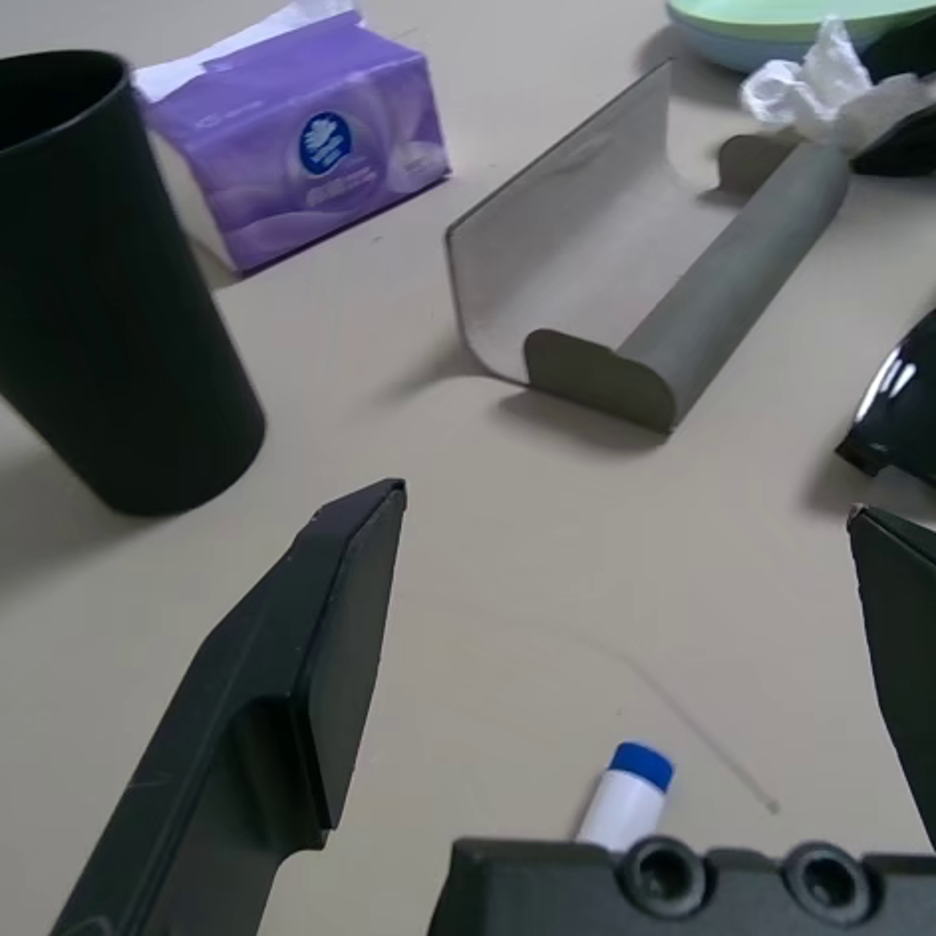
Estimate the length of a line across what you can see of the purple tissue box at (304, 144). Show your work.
Real size ≈ 8.7 cm
Edges: (260, 43), (341, 227)
Size in the image = √((341 - 260)² + (227 - 43)²) = 201 px
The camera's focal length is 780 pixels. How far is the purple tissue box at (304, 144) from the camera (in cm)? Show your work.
Depth = focal length × real size / size in the image = 780 × 8.7 / 201 = 33.8 cm
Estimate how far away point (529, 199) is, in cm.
28.0
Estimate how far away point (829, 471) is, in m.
0.235
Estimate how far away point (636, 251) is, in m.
0.329
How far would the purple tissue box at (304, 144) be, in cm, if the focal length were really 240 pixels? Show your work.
Depth = focal length × real size / size in the image = 240 × 8.7 / 201 = 10.4 cm
